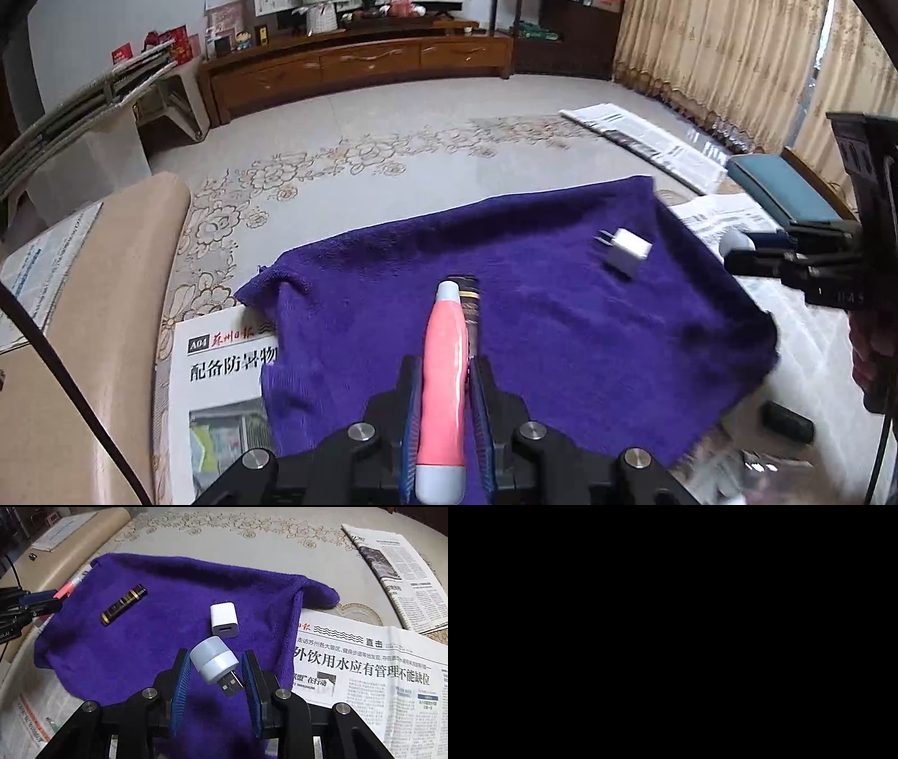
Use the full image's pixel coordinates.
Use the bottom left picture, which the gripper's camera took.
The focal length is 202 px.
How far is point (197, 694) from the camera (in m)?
0.18
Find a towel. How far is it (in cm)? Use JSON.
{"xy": [163, 643], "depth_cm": 22.4}
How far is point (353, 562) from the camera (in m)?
0.28
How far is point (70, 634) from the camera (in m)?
0.25
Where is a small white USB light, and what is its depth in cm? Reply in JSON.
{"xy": [214, 663], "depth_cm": 10.5}
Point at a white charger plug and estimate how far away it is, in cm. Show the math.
Position in the image: (224, 619)
Edges: (221, 603), (226, 638)
Size in the image = √((226 - 221)² + (638 - 603)²) = 35 px
Actual size ≈ 3.7 cm
Distance = focal length · actual size / size in the image = 202 · 3.7 / 35 = 21.4 cm
